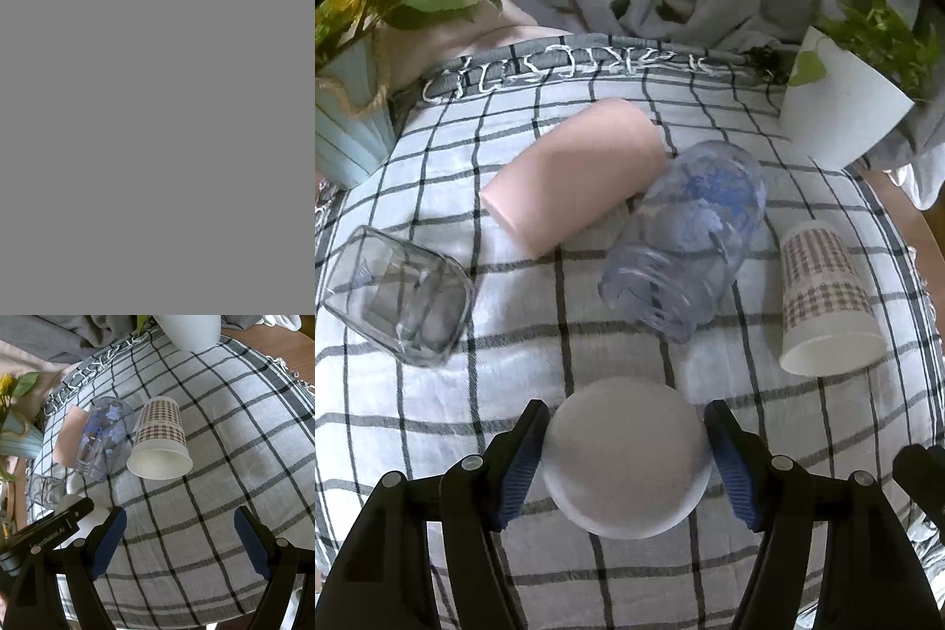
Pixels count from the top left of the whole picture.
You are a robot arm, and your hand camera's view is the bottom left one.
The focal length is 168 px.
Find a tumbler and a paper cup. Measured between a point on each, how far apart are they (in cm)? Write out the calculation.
Tumbler: at (102, 437), depth ≈ 20.8 cm
Paper cup: at (160, 440), depth ≈ 16.6 cm
Difference in the image plane ≈ 8.7 cm
Depth difference = 20.8 - 16.6 = 4.2 cm
Straight-line distance = √(difference in the image plane² + depth difference²) = √(8.7² + 4.2²) = 9.7 cm
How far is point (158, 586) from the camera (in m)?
0.17
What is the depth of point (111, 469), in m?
0.23
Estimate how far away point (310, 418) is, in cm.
17.7
